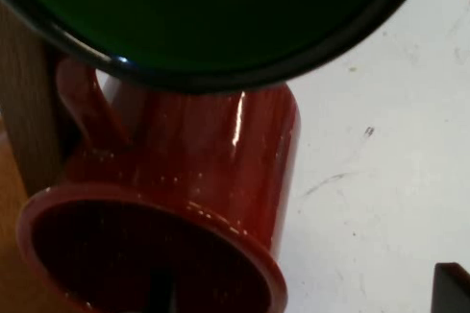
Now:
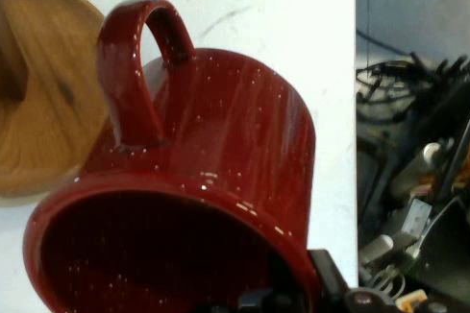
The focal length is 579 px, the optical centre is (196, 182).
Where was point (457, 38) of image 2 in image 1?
out of view
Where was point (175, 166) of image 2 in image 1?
moved
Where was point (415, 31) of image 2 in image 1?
out of view
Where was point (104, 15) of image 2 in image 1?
hidden
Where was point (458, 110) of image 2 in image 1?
out of view
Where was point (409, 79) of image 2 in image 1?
out of view
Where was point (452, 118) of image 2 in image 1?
out of view
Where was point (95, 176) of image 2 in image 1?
moved
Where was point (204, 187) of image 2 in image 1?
moved
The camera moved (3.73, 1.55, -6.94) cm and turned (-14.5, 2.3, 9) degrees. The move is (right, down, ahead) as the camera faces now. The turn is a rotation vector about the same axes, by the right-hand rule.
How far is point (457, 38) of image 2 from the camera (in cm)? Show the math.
In image 1: out of view, so can't triangulate
Depth: about 110.2 cm
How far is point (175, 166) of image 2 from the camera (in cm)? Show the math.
In image 1: it moved, so can't triangulate
Depth: about 14.7 cm
